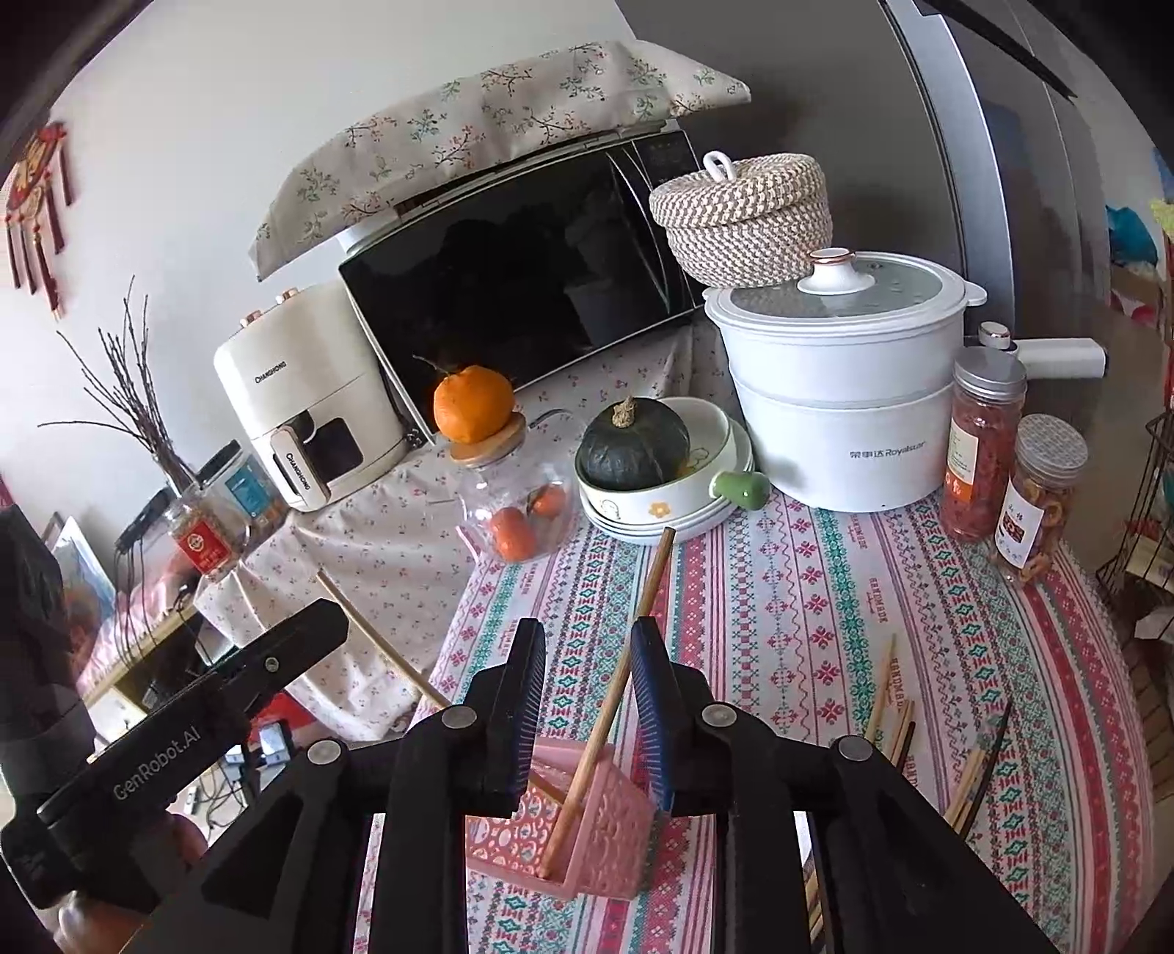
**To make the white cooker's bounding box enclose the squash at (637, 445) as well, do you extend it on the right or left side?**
left

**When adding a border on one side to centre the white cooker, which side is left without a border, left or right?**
left

